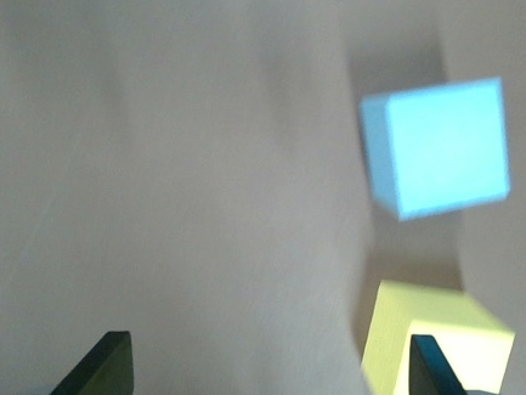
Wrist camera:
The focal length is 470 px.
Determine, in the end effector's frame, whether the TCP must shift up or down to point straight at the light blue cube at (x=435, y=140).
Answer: up
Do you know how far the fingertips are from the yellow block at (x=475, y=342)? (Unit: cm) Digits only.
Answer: 14
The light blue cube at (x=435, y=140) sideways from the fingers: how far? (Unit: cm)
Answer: 8 to the right
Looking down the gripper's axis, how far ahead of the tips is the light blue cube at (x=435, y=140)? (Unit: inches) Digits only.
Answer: 3
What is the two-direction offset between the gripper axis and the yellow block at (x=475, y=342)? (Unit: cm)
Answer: 11 to the right, 3 down
